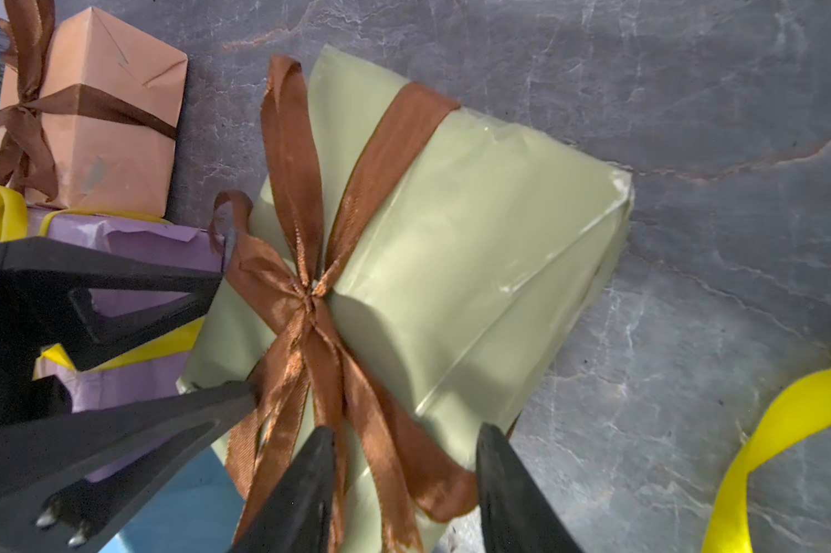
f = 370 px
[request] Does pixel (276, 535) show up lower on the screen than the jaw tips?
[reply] Yes
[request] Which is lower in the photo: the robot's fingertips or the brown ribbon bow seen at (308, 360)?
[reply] The robot's fingertips
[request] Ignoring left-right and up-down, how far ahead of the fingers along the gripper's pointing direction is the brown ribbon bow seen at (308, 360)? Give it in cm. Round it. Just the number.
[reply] 3
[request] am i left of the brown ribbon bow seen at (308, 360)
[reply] No
